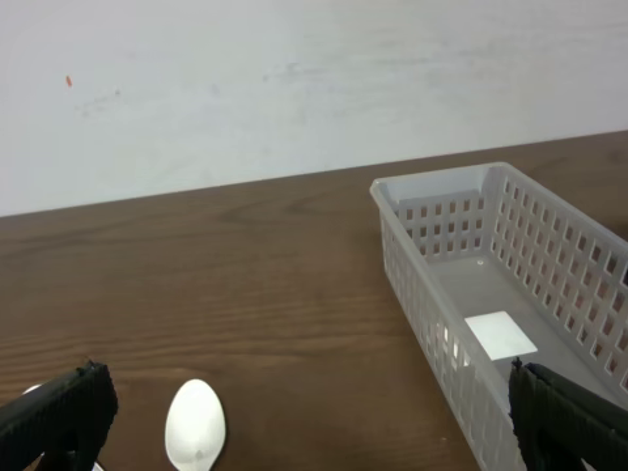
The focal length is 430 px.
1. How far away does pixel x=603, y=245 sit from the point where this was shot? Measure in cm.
28 cm.
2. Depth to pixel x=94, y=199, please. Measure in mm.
594 mm.
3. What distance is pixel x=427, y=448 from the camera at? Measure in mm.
258 mm.
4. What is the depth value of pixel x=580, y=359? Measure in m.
0.30 m.
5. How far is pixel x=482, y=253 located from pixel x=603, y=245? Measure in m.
0.14 m.
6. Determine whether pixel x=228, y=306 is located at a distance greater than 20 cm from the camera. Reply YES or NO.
YES.
